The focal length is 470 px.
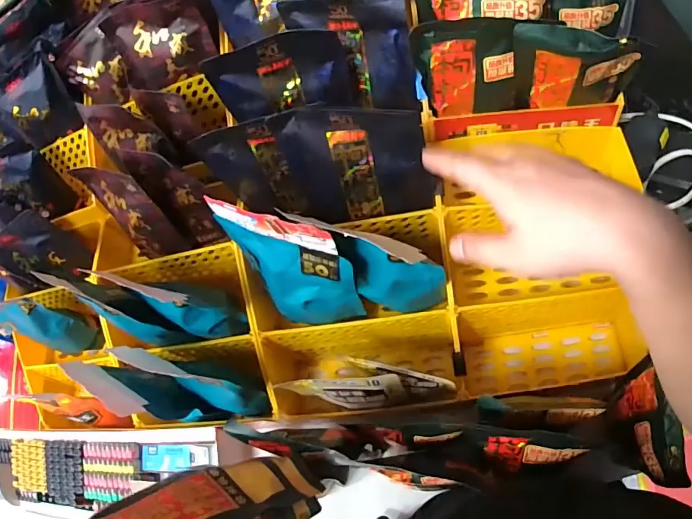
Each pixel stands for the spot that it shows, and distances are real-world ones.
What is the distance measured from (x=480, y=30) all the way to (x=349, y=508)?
613 millimetres

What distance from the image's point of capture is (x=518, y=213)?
264 mm

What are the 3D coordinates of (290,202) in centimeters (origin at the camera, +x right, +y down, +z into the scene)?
(-7.0, -6.9, 57.3)

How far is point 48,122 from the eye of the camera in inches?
24.53

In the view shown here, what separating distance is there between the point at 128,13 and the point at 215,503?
1.862ft

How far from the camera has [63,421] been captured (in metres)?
0.770

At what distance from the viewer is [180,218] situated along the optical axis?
61.1cm

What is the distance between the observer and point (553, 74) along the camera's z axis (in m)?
0.447

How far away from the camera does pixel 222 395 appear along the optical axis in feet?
1.795

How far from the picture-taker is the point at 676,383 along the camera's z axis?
0.837 ft

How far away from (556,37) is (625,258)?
0.283m

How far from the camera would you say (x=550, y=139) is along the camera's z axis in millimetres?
531

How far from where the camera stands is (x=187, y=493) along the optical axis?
0.227 m

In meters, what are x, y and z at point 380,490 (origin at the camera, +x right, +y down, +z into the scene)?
(0.038, 0.336, 0.625)

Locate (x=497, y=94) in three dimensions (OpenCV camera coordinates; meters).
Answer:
(0.166, -0.193, 0.494)
